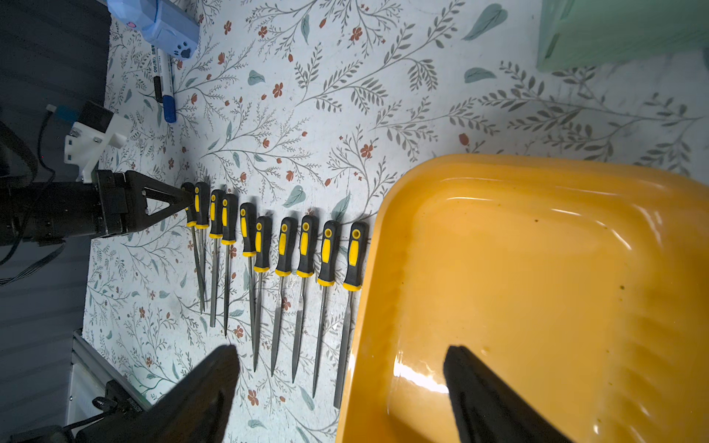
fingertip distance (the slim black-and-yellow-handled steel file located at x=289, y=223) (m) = 0.192
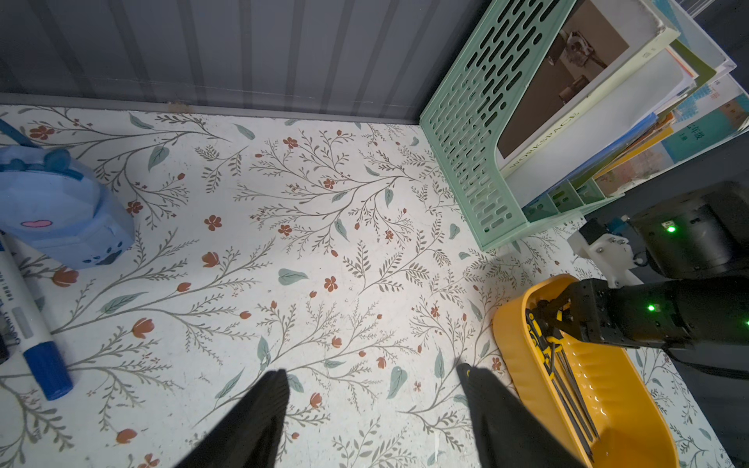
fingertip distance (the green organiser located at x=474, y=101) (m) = 0.387
